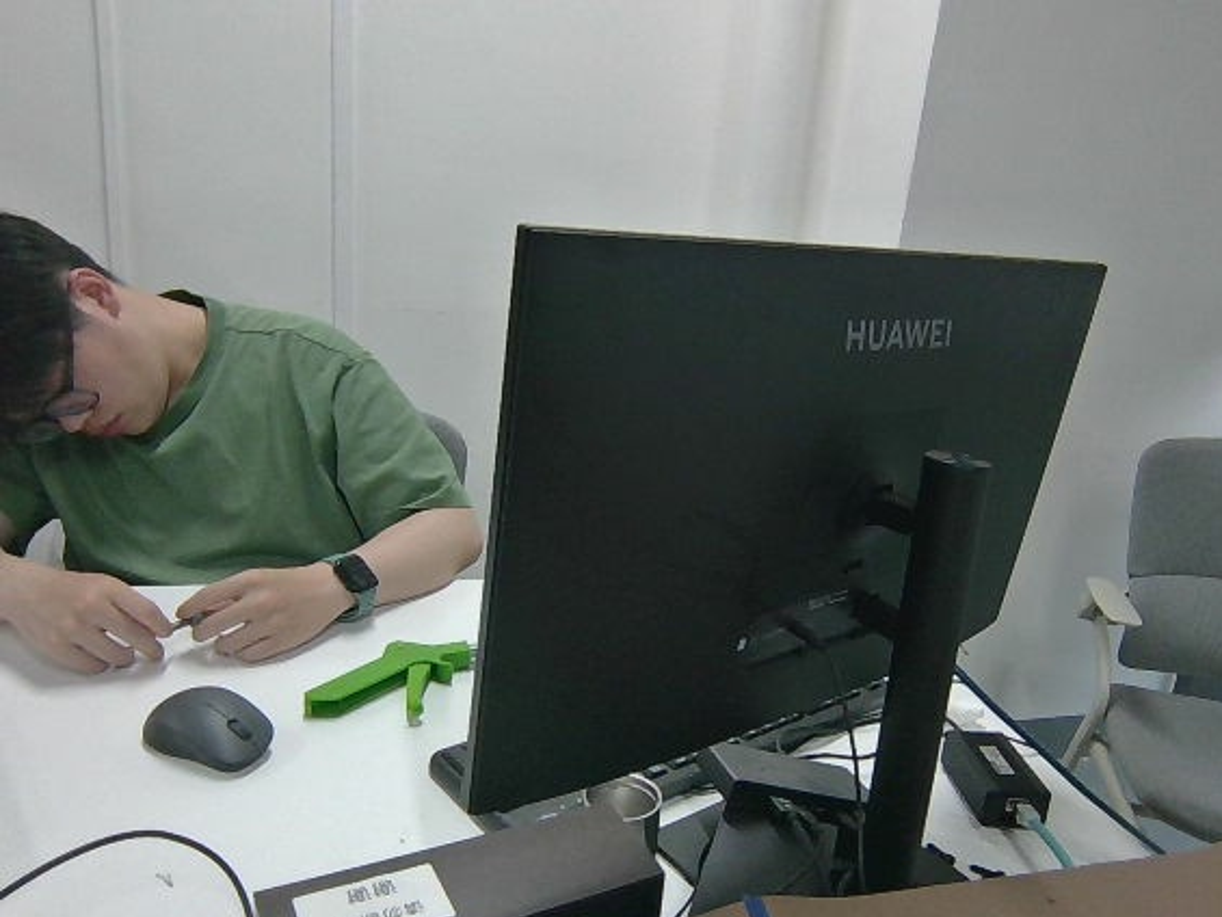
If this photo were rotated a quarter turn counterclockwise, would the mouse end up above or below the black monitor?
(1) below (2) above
1
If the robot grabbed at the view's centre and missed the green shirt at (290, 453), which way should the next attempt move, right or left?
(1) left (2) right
1
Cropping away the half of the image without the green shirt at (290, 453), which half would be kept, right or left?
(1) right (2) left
2
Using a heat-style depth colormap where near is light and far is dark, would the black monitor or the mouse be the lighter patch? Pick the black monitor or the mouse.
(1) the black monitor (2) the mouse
1
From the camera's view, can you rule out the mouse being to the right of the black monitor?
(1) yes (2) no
1
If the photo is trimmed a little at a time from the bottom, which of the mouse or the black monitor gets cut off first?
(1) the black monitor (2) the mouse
2
